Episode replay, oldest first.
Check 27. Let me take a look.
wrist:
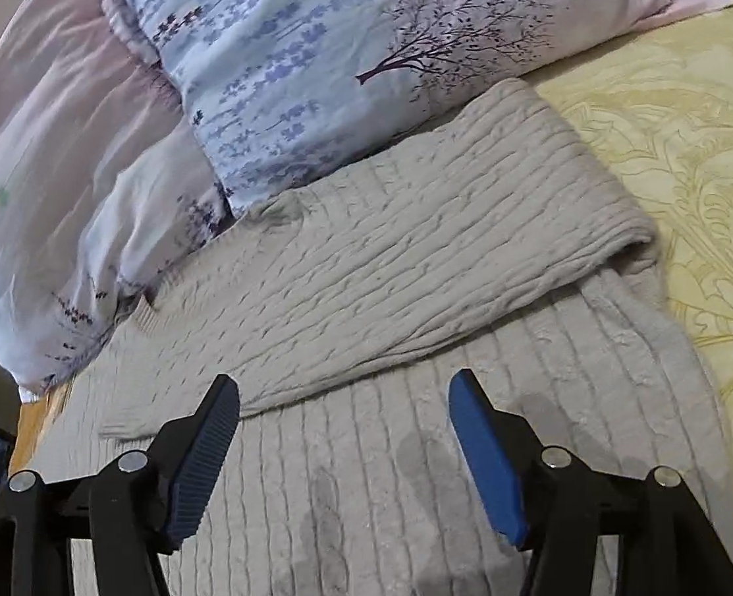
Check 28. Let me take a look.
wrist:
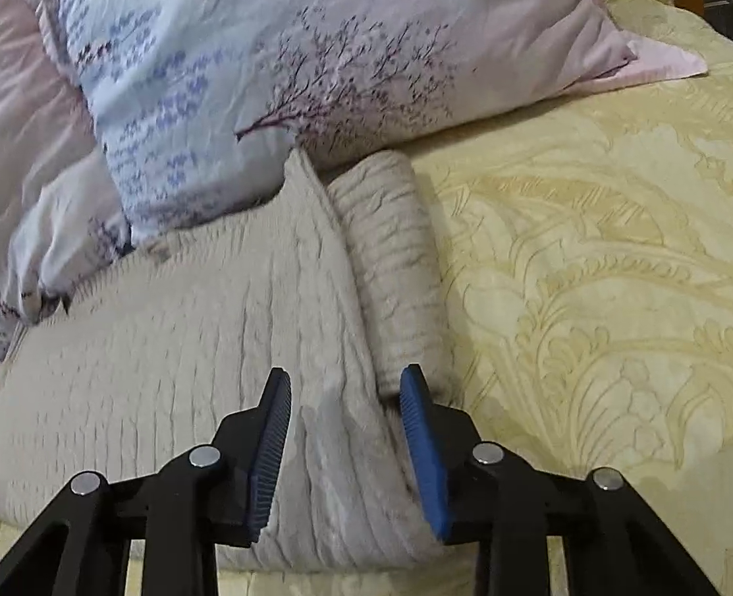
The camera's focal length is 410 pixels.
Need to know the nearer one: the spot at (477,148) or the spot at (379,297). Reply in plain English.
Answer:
The spot at (379,297) is nearer.
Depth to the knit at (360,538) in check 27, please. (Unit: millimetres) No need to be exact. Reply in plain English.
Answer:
It's about 150 mm away.
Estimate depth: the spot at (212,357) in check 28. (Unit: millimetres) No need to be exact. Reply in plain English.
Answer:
It's 190 mm away.
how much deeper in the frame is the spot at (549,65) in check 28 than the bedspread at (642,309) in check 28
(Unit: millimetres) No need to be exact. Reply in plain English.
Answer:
The gap is 67 mm.
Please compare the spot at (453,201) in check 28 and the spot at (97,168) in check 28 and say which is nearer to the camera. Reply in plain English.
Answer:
The closer one is the spot at (453,201) in check 28.
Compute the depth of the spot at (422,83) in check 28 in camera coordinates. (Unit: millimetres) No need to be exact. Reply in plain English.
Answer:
Somewhere near 209 mm.
